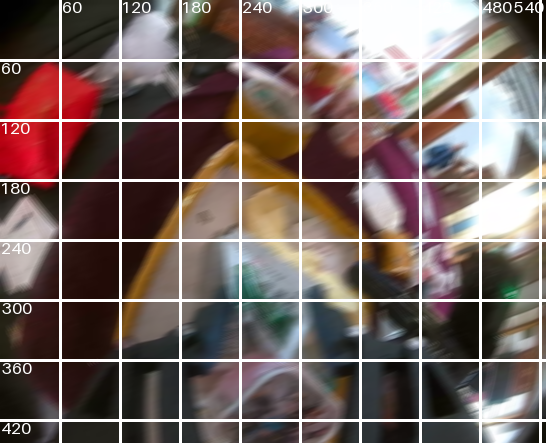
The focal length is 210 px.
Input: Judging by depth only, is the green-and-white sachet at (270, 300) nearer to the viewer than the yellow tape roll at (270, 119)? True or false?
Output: True
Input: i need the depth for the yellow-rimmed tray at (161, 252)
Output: 10.2 cm
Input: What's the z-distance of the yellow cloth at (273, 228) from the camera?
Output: 17.5 cm
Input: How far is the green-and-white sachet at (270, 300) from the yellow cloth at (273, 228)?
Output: 6.8 cm
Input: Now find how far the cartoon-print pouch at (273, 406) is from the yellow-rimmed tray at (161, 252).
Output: 10.8 cm
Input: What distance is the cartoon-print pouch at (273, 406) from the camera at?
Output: 9.0 cm
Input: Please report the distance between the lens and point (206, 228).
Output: 16.6 cm
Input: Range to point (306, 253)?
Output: 16.0 cm
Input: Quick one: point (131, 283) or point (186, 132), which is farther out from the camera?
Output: Point (186, 132)
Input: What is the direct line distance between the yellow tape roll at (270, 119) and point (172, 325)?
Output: 20.8 cm
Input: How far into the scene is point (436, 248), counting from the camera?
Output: 48.3 cm
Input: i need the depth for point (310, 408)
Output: 10.0 cm
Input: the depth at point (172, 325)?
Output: 12.7 cm
